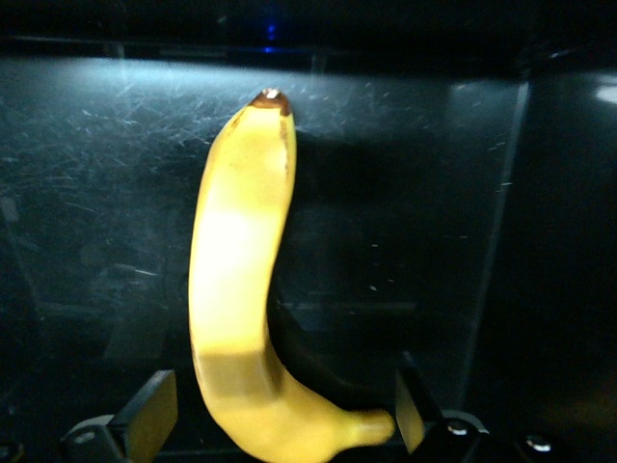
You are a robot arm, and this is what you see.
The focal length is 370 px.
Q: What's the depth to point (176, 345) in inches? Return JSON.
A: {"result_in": 7.9}
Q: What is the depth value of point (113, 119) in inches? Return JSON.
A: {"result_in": 6.2}
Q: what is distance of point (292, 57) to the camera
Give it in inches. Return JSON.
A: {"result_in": 6.1}
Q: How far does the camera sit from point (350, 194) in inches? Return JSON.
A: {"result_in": 7.1}
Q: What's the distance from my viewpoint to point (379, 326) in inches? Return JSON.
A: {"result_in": 8.1}
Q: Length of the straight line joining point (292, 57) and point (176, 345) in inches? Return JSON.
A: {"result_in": 6.1}
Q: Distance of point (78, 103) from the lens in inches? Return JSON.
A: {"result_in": 6.1}
